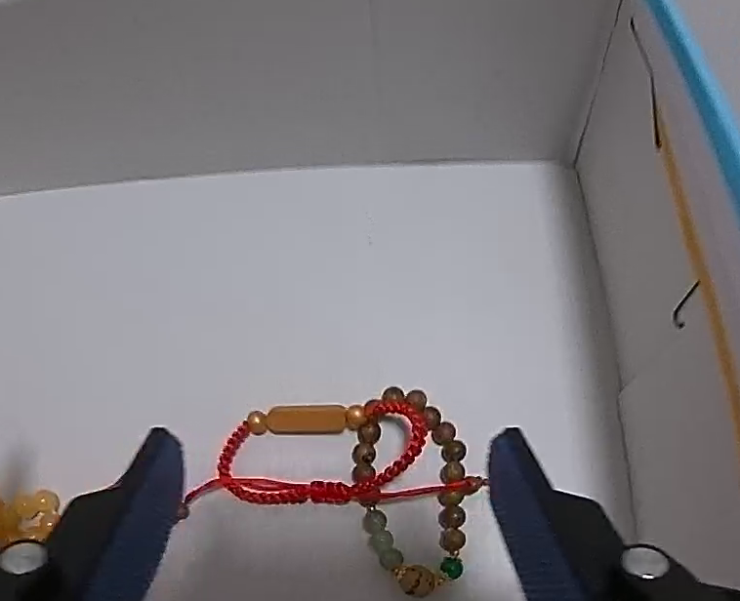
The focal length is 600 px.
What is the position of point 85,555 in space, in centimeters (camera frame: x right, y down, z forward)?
(-4.0, 3.7, 7.3)

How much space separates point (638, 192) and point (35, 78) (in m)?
0.241

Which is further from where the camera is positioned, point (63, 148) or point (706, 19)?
point (706, 19)

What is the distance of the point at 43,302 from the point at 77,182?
0.067m

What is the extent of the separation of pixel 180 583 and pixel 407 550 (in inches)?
3.28

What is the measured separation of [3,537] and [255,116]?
0.207 meters

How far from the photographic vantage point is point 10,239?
0.268 m

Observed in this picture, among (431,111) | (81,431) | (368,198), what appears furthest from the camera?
(368,198)

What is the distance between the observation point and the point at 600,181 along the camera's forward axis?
0.232 meters

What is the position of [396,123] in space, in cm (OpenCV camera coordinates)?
(1.2, -7.5, 24.9)

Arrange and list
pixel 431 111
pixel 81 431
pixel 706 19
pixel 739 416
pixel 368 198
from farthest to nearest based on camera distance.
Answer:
pixel 706 19 → pixel 368 198 → pixel 431 111 → pixel 81 431 → pixel 739 416

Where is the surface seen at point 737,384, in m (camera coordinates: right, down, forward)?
(0.092, 0.021, 0.129)

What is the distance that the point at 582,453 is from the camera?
209 millimetres

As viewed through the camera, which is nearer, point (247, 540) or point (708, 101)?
point (708, 101)

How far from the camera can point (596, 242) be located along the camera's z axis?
245mm

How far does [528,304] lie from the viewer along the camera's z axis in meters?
0.237

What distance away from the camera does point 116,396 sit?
228 millimetres

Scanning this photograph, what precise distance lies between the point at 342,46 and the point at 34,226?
181 mm

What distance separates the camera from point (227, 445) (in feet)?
0.700

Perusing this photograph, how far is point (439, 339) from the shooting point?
23.2cm

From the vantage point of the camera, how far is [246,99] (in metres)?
0.234

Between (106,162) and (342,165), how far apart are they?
11.4 cm
